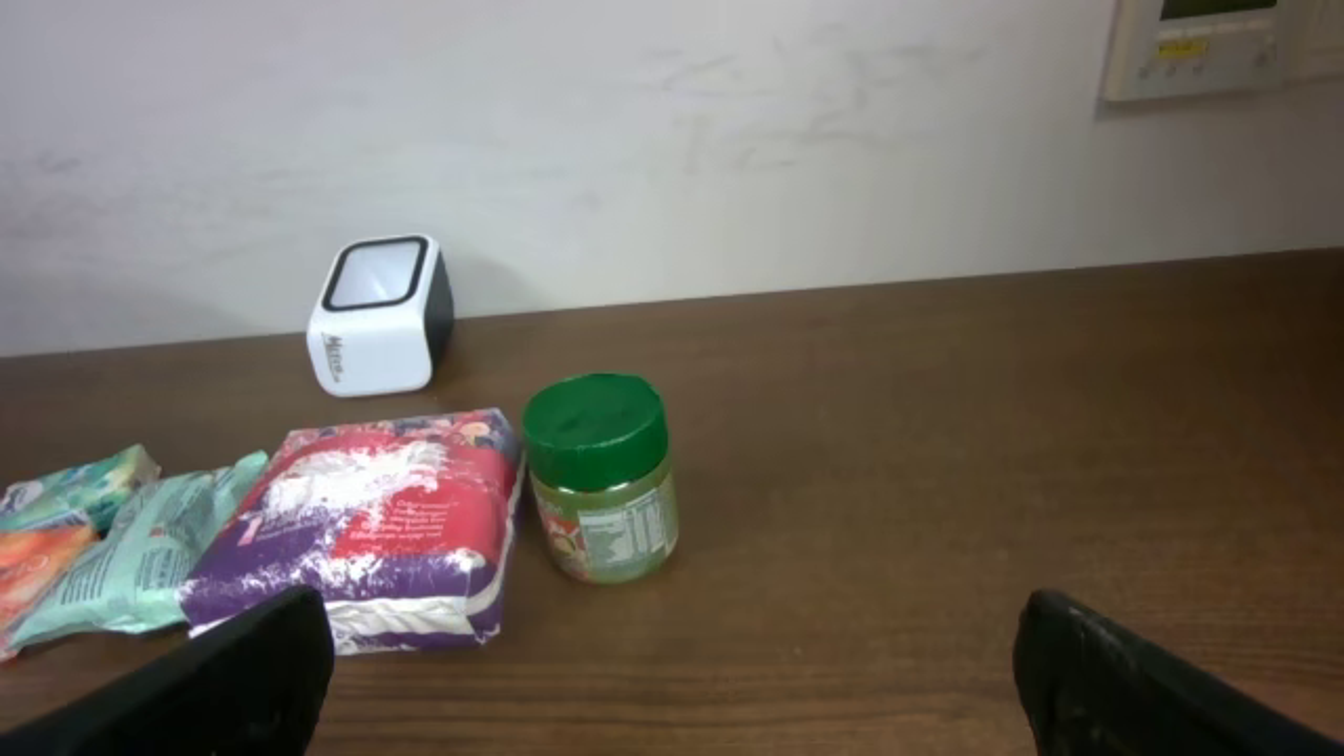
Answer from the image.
the green cap depth estimate (centimetres): 30.6
the green cap width (real) (centimetres): 6.4
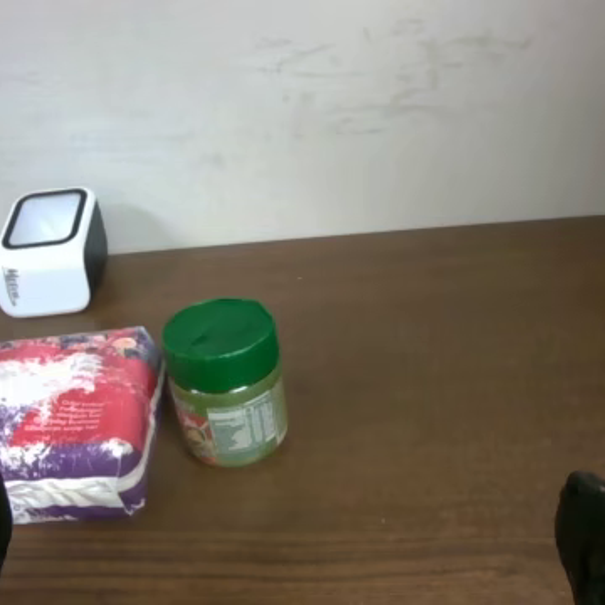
the green cap depth estimate (centimetres): 30.5
